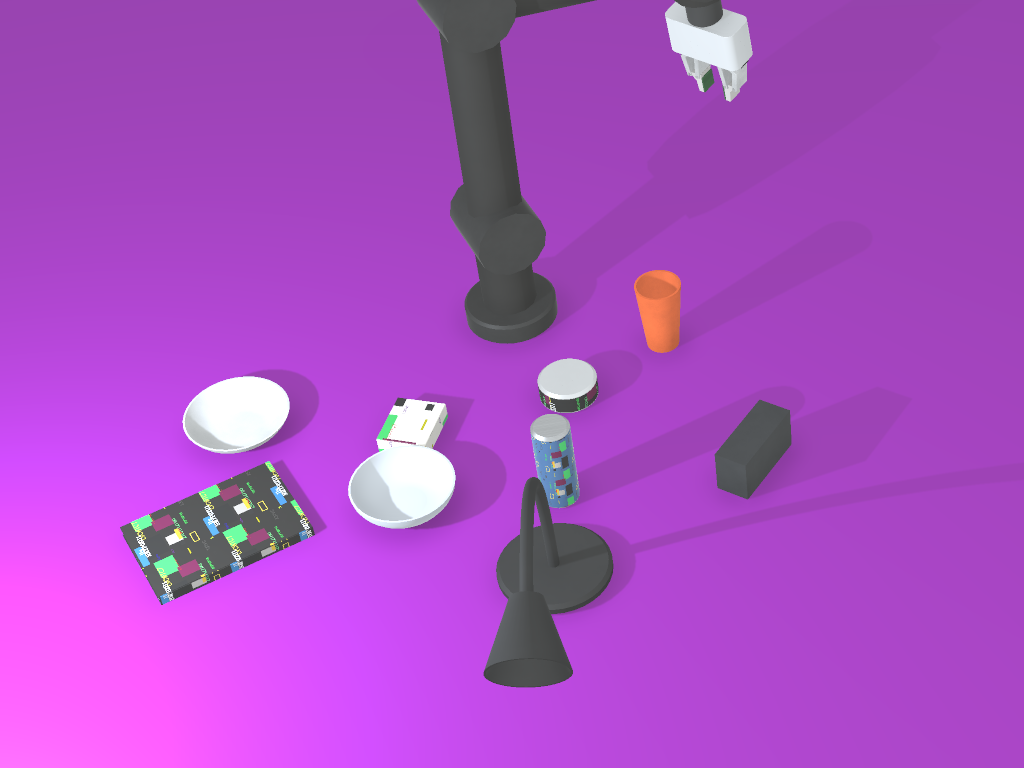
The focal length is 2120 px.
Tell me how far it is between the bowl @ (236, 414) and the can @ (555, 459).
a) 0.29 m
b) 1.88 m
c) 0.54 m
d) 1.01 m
c)
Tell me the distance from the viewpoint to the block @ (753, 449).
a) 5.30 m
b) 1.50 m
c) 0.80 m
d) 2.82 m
d)
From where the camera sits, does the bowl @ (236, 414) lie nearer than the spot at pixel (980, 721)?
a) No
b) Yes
a)
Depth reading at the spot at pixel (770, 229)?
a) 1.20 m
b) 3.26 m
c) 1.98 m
b)
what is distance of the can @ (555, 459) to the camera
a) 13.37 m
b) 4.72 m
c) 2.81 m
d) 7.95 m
c)
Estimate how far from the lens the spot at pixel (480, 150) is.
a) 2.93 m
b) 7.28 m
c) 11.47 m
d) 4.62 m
a)
